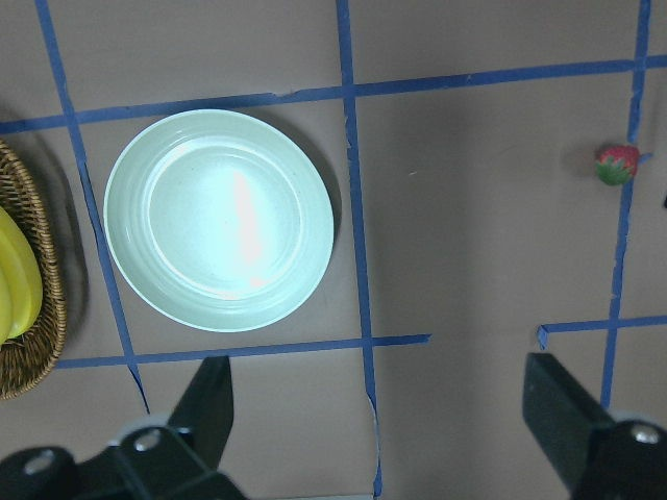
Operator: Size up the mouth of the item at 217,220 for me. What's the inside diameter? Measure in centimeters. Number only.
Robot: 18.7
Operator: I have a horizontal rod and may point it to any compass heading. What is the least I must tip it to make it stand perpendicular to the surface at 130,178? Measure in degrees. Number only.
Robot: 63
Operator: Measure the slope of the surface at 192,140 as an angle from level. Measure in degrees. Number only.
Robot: 18
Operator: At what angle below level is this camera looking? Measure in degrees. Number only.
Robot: 71
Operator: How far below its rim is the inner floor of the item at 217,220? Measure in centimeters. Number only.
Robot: 1.6
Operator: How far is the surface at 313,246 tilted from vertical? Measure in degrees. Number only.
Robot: 69
